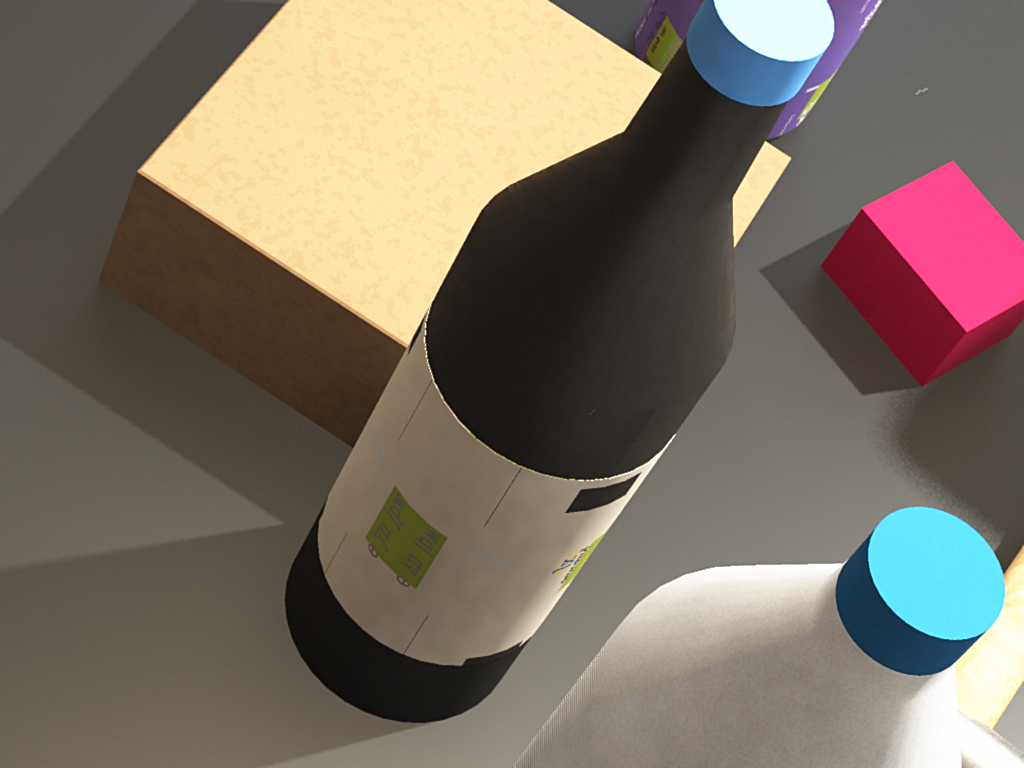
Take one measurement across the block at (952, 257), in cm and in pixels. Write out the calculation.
True span ≈ 6.2 cm
Opposite edges: (871, 325), (1001, 217)
Span in the image = √((1001 − 871)² + (325 − 217)²) = 169 px
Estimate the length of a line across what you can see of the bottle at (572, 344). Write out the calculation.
True span ≈ 7.4 cm
Opposite edges: (446, 276), (692, 409)
Span in the image = √((692 − 446)² + (409 − 276)²) = 280 px
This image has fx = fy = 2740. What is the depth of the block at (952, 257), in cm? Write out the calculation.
Distance = focal length × true span / span in the image = 2740 × 6.2 / 169 = 100.5 cm
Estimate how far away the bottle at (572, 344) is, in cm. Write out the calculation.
Distance = focal length × true span / span in the image = 2740 × 7.4 / 280 = 72.4 cm
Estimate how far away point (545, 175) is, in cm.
70.5
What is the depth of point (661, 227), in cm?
67.3
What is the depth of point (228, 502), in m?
0.87
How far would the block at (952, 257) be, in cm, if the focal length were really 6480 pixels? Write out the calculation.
Distance = focal length × true span / span in the image = 6480 × 6.2 / 169 = 237.7 cm
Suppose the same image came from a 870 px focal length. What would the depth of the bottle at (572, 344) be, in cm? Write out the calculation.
Distance = focal length × true span / span in the image = 870 × 7.4 / 280 = 23.0 cm
